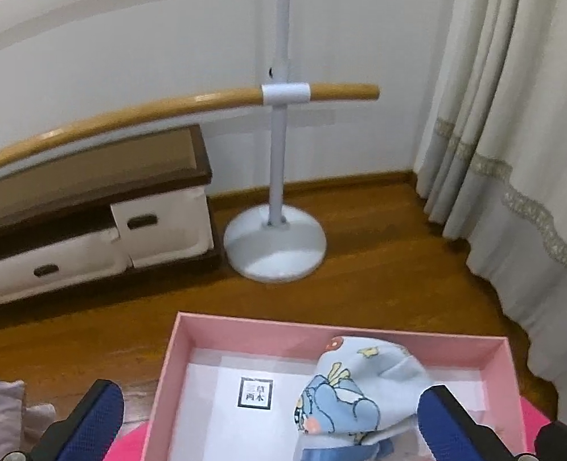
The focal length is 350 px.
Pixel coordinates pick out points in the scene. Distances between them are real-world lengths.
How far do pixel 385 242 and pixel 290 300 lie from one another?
45.6cm

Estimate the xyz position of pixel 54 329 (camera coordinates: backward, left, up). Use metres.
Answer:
(-1.002, 0.771, -0.307)

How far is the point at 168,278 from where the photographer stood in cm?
117.1

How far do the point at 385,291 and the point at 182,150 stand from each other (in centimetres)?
78.8

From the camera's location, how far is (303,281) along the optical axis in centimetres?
119.1

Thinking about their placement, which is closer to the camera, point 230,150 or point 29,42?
point 29,42

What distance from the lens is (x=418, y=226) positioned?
141.7 cm

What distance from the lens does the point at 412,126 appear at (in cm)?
140.8

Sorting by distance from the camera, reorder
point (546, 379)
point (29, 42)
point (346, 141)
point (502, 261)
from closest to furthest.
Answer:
1. point (29, 42)
2. point (546, 379)
3. point (502, 261)
4. point (346, 141)

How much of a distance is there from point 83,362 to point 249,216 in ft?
2.45

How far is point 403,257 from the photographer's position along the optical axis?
1.29 meters

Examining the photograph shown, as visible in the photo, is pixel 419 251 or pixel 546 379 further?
pixel 419 251

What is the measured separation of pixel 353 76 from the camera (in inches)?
45.23

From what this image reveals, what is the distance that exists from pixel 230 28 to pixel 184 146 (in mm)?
371

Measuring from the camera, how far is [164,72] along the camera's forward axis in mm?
939

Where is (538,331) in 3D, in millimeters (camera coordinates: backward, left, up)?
(-983, -888, -314)

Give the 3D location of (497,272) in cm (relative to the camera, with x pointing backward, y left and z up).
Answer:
(-115.6, -78.9, -13.0)

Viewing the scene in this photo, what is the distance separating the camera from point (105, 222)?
35.74 inches

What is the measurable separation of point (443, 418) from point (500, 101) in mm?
1143

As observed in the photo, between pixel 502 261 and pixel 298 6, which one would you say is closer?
pixel 298 6

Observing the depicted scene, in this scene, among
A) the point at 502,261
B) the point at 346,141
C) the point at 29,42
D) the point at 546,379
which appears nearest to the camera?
the point at 29,42

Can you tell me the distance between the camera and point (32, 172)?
0.89 metres
